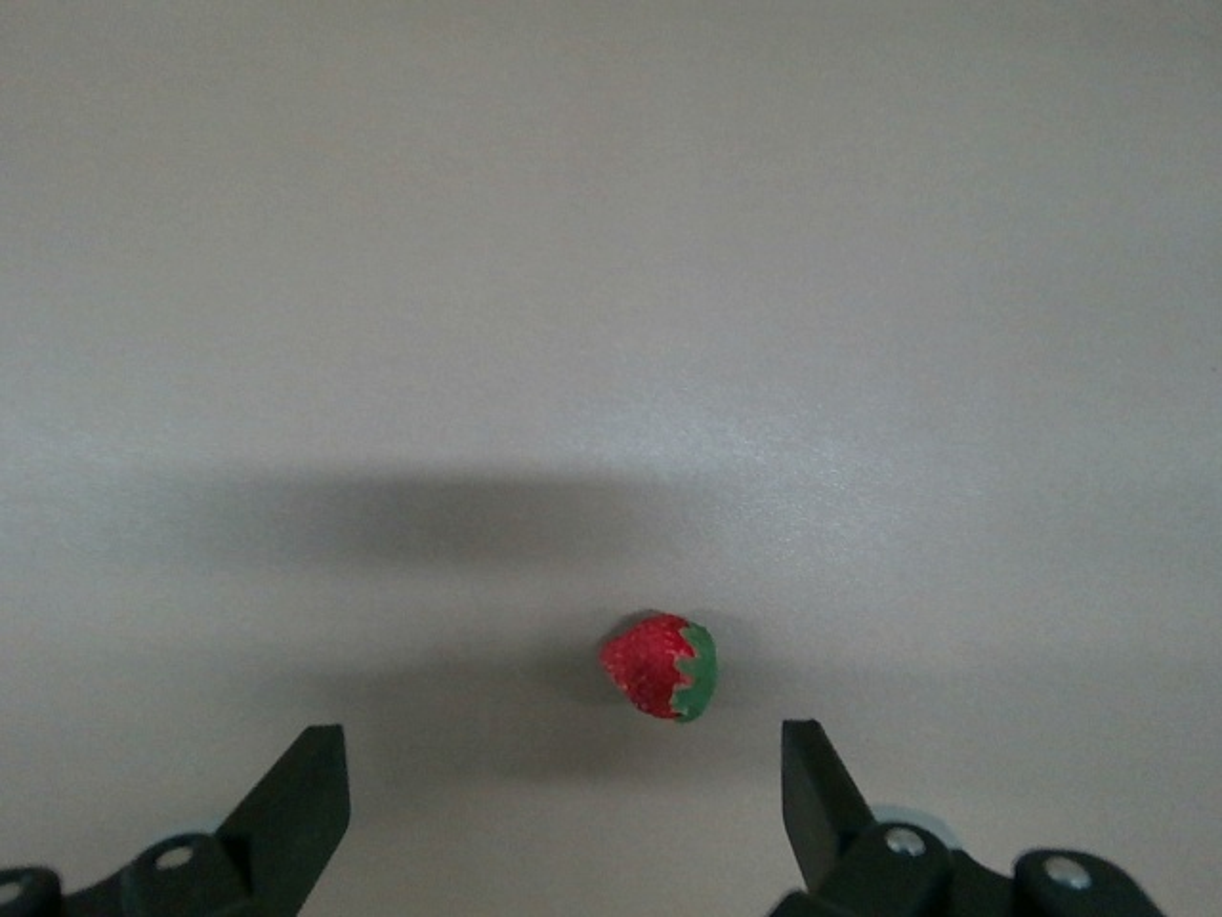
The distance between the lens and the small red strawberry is 226 millimeters.
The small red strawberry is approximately 33 millimeters in width.
